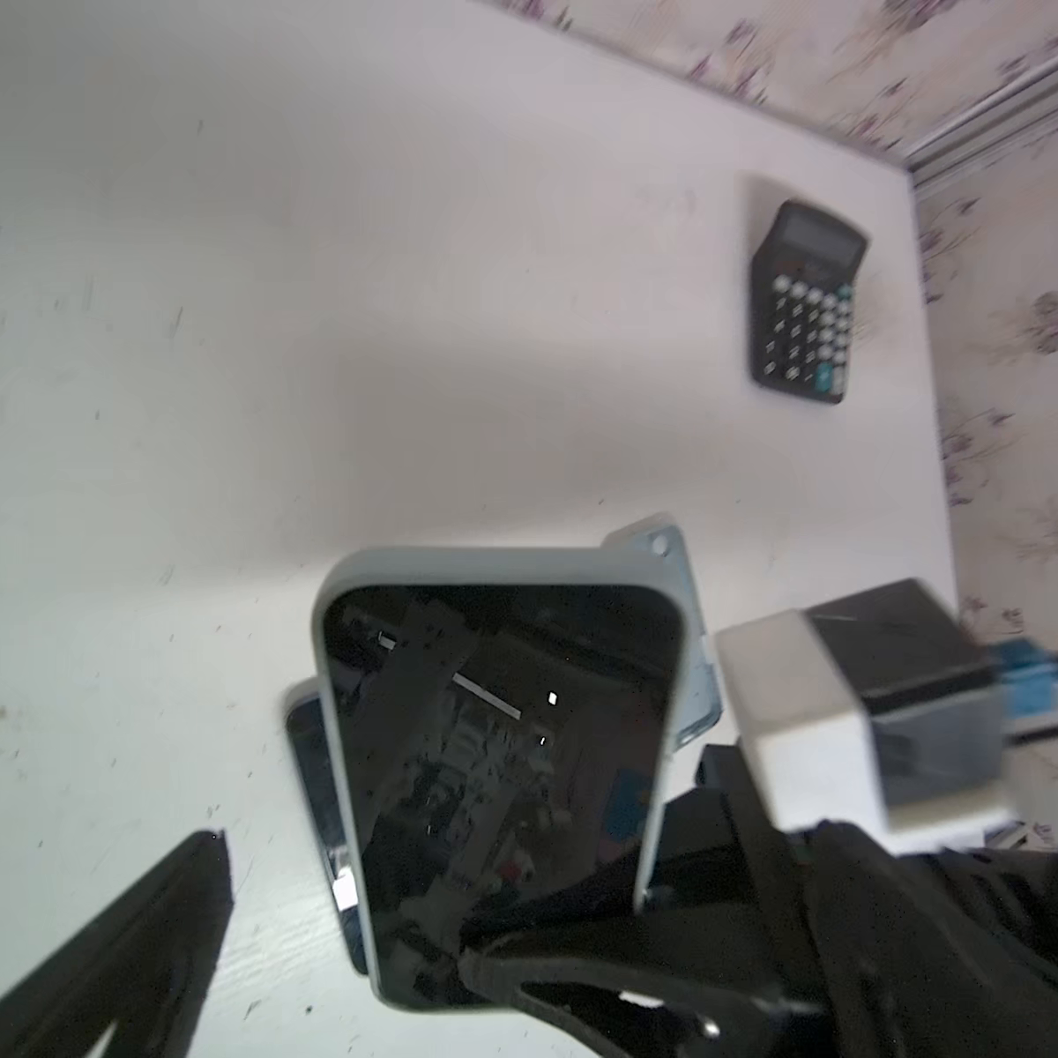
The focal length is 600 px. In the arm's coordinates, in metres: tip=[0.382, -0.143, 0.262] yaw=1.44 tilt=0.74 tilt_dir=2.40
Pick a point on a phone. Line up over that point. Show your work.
Phone: pixel (497, 663)
Where the gripper would land: (423, 785)
Gap right in the image ~ 0.008 m
Gap up in the image ~ 0.027 m
Image right, in the arm's axes = (cos(yaw), sin(yaw)) = (cos(1.44), sin(1.44)) = (0.130, 0.991)
Image up, in the arm's axes = (-sin(yaw), cos(yaw)) = (-0.991, 0.130)
Move = gap right * image right + gap up * image up = 0.008 * (0.130, 0.991) + 0.027 * (-0.991, 0.130) = (-0.026, 0.011) m
New position = tip + move = (0.382, -0.143) + (-0.026, 0.011) = (0.356, -0.132) m
Length of the move = sqrt((-0.026)**2 + 0.011**2) = 0.028 m
Already lined up (within 0.02 m)? 0.028 >= 0.02, so no
